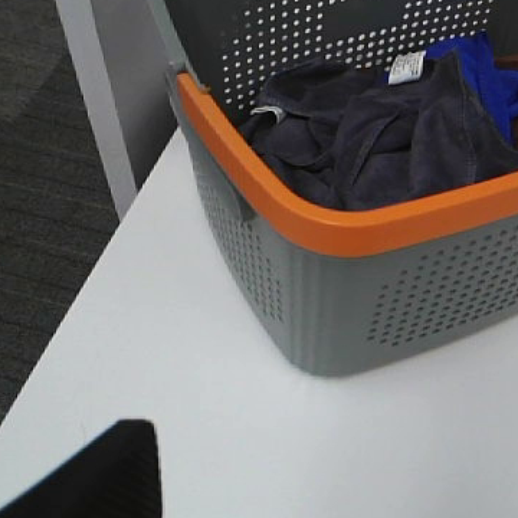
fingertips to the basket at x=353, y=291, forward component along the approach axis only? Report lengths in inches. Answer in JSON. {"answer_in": 10.3}
